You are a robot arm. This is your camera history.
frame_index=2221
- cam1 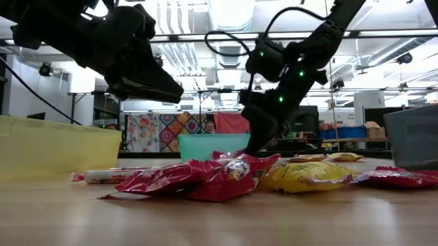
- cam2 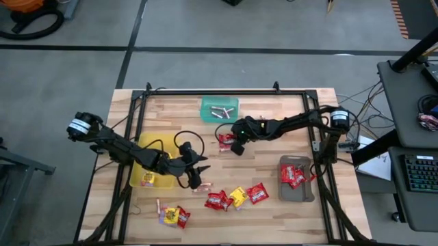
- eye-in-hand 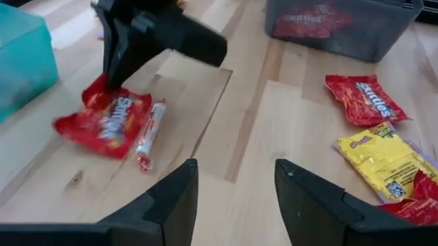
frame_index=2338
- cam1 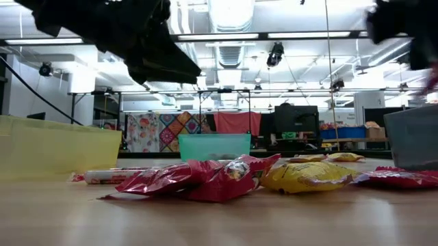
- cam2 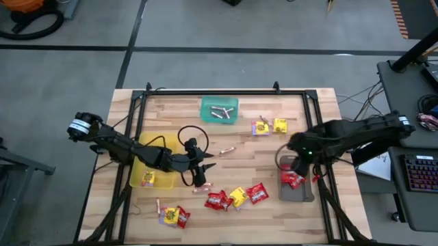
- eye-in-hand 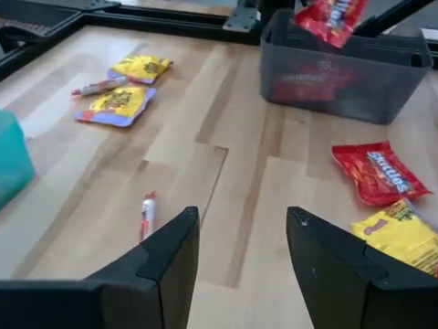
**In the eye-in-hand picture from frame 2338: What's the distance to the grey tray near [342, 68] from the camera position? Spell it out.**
Thirteen inches

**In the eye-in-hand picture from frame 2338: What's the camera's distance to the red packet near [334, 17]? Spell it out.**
Thirteen inches

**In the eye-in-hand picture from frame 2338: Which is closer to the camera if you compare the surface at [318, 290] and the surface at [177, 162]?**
The surface at [318, 290]

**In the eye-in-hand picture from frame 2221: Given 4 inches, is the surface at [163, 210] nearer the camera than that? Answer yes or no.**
Yes

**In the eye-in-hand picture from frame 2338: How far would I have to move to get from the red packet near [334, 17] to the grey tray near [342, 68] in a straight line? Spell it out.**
Two inches

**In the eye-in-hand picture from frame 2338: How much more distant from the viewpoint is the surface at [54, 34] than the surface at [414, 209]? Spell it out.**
Ten inches

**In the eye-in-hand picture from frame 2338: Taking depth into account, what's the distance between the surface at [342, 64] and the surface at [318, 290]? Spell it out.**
Thirteen inches

